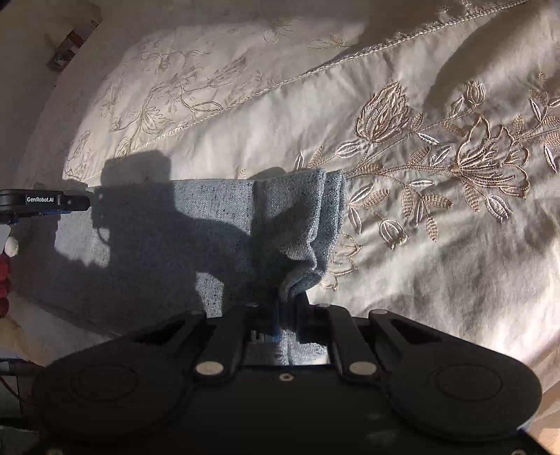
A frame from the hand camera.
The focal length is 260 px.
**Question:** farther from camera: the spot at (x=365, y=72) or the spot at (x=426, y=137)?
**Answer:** the spot at (x=365, y=72)

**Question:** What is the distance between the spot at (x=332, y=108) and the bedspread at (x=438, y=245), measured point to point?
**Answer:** Roughly 133 millimeters.

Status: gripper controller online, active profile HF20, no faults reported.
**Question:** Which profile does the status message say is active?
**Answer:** The active profile is HF20.

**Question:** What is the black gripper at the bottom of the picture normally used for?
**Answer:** Gripping and picking up objects

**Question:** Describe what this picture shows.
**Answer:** A black gripper holds the edge of a folded grey cloth lying on a pale, shiny fabric with embroidered flowers, while part of another device shows at the left edge.

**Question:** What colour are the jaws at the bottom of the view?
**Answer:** Black

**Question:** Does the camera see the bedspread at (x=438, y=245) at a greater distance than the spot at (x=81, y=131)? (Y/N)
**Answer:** N

